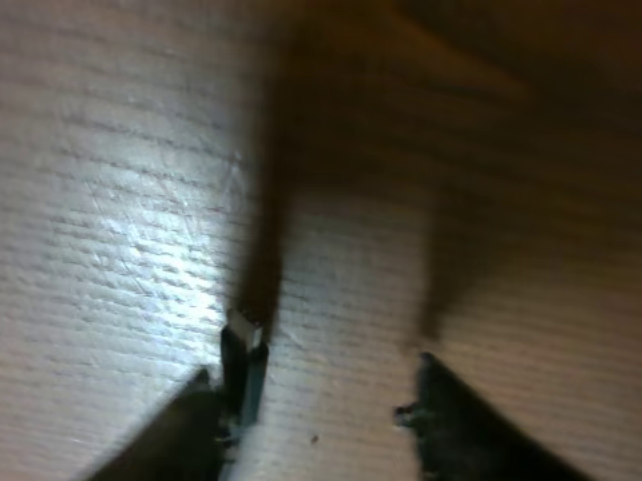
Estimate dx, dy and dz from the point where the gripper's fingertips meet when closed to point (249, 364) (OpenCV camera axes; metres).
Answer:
(-0.013, -0.005, 0.008)

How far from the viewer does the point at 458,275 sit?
3.97 inches

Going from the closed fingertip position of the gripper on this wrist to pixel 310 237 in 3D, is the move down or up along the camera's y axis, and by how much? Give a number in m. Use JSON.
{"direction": "up", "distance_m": 0.035}

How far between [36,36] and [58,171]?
25 mm

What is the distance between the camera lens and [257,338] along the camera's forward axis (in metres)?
0.10

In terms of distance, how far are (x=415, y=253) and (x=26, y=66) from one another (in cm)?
8.5

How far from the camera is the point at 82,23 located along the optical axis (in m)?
0.07

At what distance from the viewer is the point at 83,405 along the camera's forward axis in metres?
0.11

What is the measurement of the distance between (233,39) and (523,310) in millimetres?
88

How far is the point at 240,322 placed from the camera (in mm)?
103

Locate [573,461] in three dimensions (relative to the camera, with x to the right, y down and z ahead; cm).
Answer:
(7.5, 6.6, 13.2)

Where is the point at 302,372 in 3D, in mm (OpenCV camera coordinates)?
(-5, 34, 112)

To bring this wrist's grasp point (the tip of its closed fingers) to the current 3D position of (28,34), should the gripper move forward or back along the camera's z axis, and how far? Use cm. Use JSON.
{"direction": "back", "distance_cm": 2.1}

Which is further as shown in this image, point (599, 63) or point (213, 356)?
point (213, 356)

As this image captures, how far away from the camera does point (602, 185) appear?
92 mm

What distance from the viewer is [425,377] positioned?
86 millimetres

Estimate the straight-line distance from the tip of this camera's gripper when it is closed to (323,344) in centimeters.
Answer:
1.7

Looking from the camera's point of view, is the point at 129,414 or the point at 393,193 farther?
the point at 129,414

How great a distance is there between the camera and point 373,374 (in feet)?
0.37

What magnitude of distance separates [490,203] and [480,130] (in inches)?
0.64

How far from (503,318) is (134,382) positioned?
0.10 m

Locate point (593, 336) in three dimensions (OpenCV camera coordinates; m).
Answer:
(0.068, 0.024, 0.110)

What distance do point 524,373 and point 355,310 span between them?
0.163ft

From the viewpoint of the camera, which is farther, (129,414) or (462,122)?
(129,414)

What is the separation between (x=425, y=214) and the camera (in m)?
0.09
